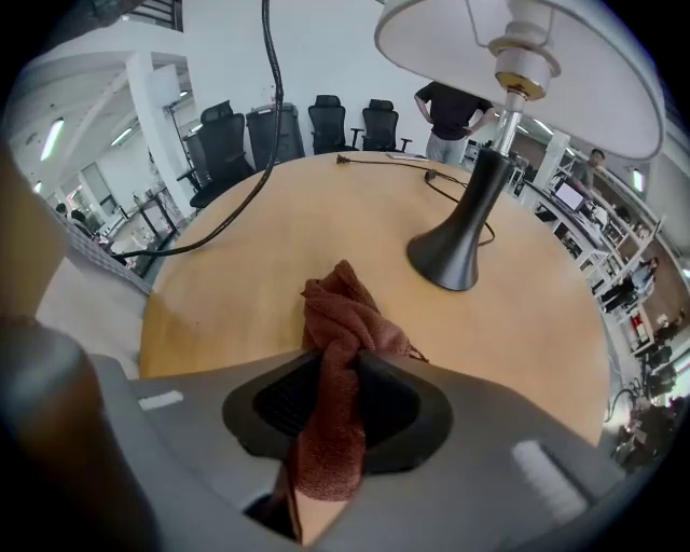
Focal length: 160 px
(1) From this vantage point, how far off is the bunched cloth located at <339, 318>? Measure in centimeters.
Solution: 10.9
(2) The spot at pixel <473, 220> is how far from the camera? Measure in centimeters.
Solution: 12.5
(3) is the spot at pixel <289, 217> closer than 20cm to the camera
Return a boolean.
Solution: false
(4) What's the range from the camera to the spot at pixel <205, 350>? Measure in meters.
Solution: 0.114
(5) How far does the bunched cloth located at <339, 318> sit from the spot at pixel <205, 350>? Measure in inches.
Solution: 5.2
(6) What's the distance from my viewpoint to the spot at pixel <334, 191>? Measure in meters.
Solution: 0.304
